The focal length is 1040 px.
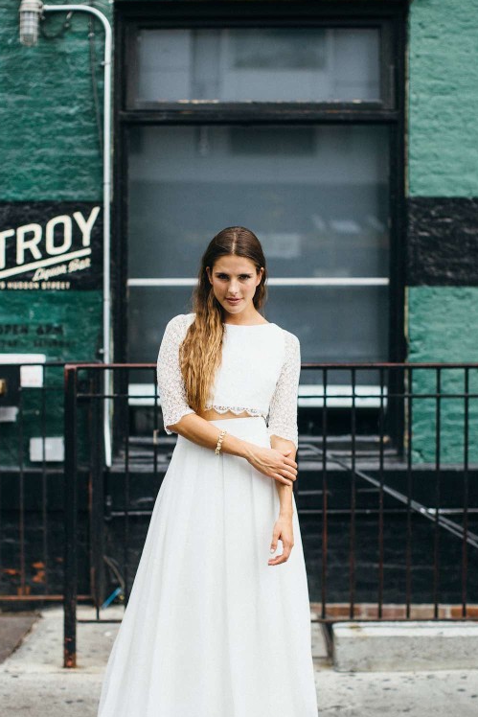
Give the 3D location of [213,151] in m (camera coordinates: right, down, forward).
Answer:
(-0.18, -1.40, 7.06)

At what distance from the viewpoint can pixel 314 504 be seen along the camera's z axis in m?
6.78

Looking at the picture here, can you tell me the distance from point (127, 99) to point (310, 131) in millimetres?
1247

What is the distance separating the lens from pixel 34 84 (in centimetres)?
684

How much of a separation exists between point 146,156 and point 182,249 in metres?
0.67

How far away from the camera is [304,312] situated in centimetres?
709

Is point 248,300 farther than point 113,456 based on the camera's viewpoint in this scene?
No

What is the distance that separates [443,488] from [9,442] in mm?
2851

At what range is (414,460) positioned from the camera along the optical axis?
22.5 ft

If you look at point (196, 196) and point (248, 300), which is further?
point (196, 196)

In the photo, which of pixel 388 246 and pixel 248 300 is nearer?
pixel 248 300

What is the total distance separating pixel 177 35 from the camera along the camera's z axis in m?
7.04

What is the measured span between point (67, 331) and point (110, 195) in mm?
936

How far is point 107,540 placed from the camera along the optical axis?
6.72 meters

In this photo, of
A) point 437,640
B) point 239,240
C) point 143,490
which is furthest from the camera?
point 143,490

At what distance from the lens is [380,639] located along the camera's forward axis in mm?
5406

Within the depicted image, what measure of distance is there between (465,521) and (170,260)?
8.85 ft

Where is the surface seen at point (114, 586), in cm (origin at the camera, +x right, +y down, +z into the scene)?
(-80, 147, 667)

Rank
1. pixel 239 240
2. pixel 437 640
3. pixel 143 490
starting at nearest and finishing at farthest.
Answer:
1. pixel 239 240
2. pixel 437 640
3. pixel 143 490

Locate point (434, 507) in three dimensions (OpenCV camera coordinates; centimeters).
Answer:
(126, 96, 669)

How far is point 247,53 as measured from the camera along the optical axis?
7025 mm

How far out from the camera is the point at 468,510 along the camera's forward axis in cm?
663

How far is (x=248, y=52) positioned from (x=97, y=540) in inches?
133
